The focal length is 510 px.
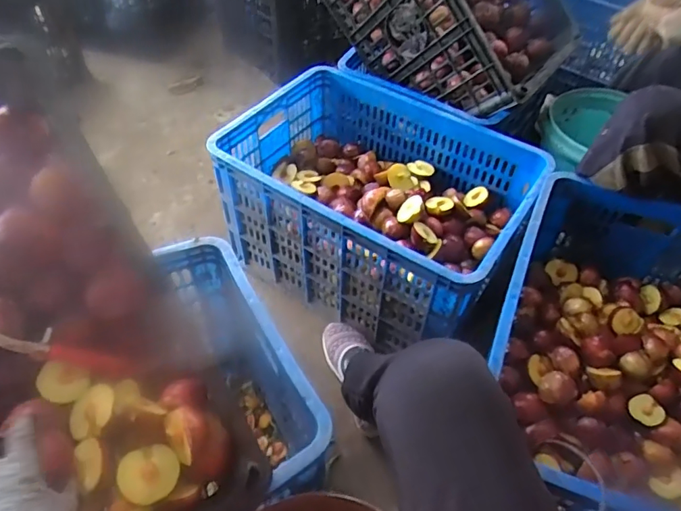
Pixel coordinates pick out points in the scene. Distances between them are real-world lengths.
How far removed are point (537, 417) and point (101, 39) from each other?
5.378 feet

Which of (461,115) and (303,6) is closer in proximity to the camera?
(461,115)

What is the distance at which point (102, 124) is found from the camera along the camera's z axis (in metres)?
1.599

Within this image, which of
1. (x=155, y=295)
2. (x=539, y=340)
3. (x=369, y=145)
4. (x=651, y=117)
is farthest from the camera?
(x=369, y=145)

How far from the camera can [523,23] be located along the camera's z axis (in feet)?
3.508

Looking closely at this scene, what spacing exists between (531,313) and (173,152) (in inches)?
38.39

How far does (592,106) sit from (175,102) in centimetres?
117.8

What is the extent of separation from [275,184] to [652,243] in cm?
69.2

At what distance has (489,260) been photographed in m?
0.733

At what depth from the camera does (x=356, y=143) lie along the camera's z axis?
1.144 m

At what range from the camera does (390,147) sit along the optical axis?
3.654 feet

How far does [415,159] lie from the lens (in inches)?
43.01

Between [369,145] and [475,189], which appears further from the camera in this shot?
[369,145]

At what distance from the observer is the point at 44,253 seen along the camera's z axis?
0.528 m

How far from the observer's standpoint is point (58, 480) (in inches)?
17.97

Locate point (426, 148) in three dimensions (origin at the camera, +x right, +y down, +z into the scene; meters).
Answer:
(0.182, -0.226, 1.063)

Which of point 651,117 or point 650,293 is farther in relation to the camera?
point 650,293

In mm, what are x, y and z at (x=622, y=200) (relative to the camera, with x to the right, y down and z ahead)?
(478, -93, 848)

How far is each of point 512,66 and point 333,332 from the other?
0.714 metres

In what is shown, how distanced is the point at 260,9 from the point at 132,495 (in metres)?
1.361

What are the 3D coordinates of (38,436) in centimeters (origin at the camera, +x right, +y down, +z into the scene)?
(-26.3, 15.7, 44.6)

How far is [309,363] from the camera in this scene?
0.986 m

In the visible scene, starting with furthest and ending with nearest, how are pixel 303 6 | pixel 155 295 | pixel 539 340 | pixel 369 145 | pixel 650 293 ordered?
pixel 303 6, pixel 369 145, pixel 650 293, pixel 539 340, pixel 155 295
